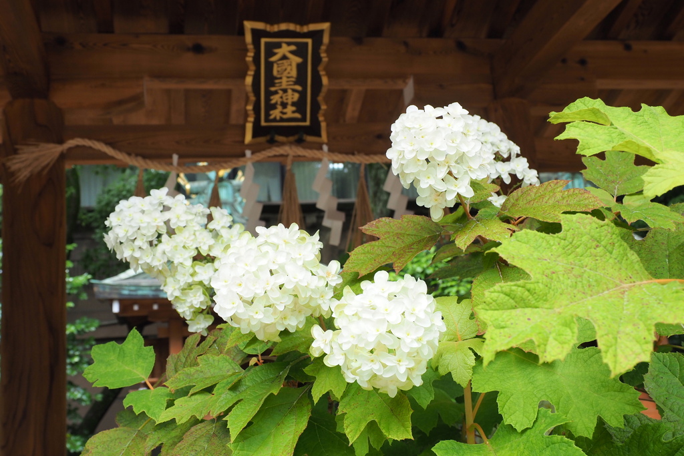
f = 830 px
Q: Find the depth of the white zigzag paper streamer near (328, 202). Answer in a sentence.
A: It's 3.91 m away.
Q: Distance of the straw tassel hanging from rope near (361, 215) from the lens? Tell me briefly.
A: Estimated at 3.98 m.
Q: What is the distance between the camera and the surface at (619, 184)? Tell me briefly.
A: 2.07 m from the camera.
Q: depth check: the surface at (613, 260) beyond the surface at (6, 333)? Return a boolean.
A: false
